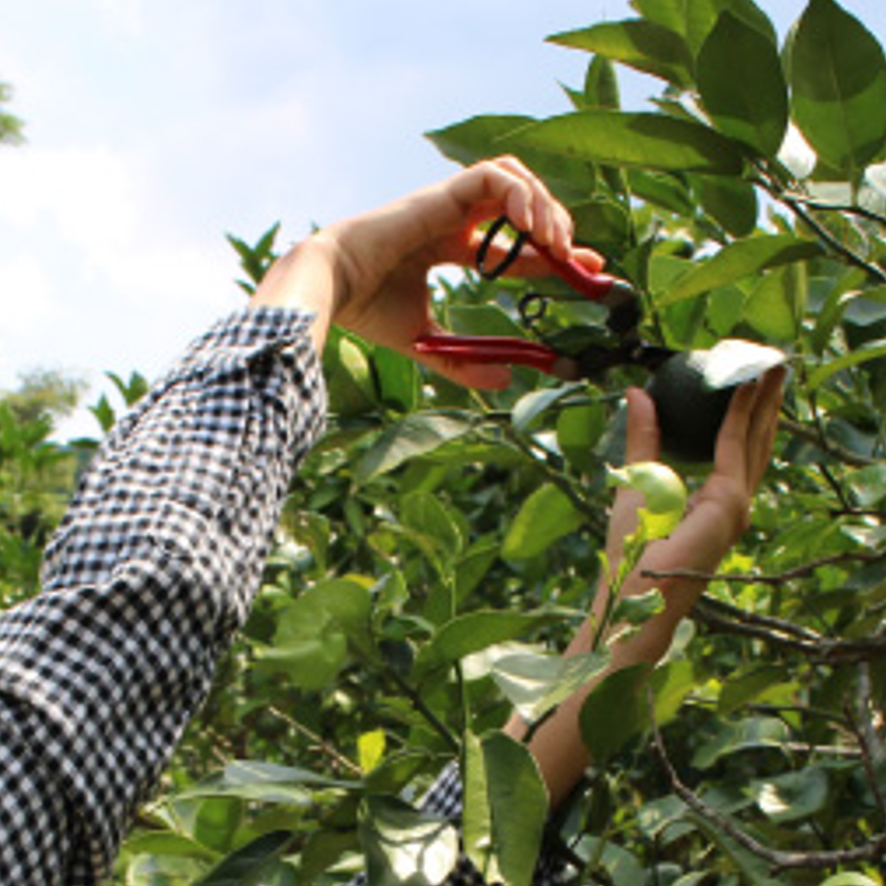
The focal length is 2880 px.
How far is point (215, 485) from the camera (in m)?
1.658
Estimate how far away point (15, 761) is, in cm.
157.8
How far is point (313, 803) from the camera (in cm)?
164.4
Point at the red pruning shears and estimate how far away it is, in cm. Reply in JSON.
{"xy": [558, 341], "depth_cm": 174.3}
